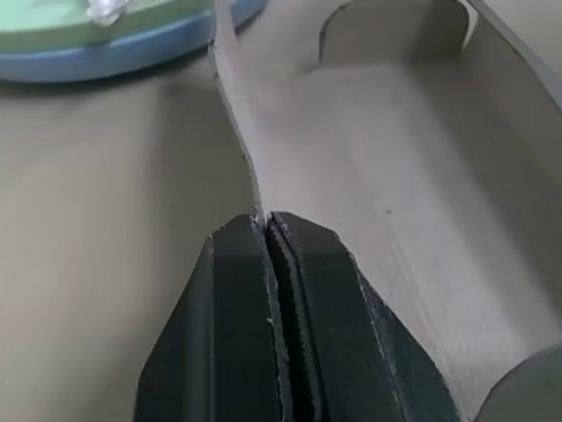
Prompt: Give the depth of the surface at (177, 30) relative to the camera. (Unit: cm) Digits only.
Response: 23.2

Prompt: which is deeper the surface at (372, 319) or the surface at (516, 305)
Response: surface at (516, 305)

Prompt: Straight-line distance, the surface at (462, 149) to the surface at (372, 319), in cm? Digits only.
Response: 14.5

